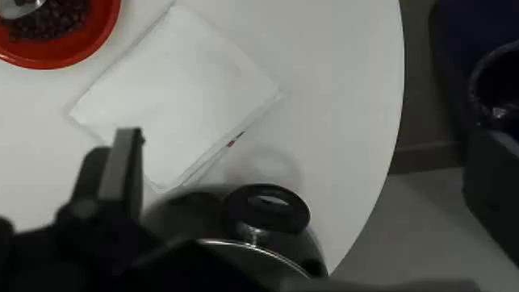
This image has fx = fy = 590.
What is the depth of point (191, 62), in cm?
59.5
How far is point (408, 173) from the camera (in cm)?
148.2
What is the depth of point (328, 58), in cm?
59.0
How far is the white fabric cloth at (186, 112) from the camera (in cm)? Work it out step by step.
Physical span ≈ 14.8 cm
Endpoints: (126, 52), (223, 149)
Span in the image = √((223 − 126)² + (149 − 52)²) = 137 px
Distance = focal length × physical span / span in the image = 590 × 14.8 / 137 = 63.7 cm
